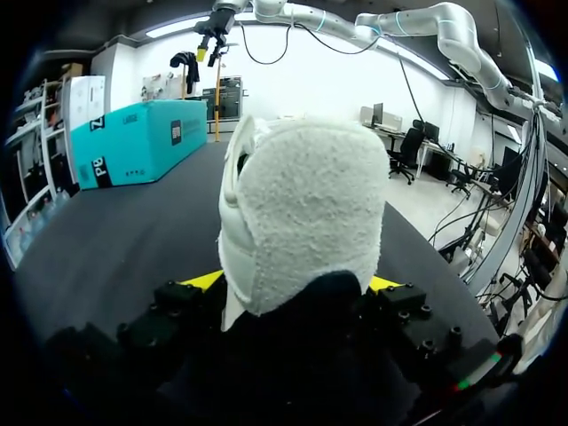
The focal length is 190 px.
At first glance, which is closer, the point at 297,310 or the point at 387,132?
the point at 297,310

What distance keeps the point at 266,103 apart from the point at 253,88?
13.63 inches

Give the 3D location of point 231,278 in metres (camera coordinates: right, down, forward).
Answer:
(-0.023, 0.028, 0.068)

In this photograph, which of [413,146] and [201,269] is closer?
[201,269]

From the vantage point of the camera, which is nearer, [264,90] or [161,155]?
[161,155]

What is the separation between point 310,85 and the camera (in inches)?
103.03

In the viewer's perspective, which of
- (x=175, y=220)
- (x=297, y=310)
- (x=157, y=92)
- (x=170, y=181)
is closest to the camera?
(x=297, y=310)

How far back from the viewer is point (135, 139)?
23.6 cm

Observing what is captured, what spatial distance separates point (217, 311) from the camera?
0.078m

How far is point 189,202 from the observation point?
233mm

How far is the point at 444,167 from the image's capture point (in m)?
2.935

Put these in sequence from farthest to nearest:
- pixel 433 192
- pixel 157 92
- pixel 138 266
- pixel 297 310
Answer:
pixel 433 192
pixel 157 92
pixel 138 266
pixel 297 310

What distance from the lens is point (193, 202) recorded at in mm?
234

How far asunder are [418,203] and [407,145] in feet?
3.315

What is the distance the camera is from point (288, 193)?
49mm

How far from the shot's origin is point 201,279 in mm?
85

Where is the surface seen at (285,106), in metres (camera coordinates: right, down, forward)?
(-0.050, -1.681, 2.764)

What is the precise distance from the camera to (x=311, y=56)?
2334 mm

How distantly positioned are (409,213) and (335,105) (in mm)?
2219

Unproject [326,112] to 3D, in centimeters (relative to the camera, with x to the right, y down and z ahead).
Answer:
(65.8, -168.3, 290.7)

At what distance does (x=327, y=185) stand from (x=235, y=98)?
2853mm

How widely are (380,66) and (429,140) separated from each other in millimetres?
1773

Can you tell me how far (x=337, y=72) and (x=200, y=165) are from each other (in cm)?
330.0
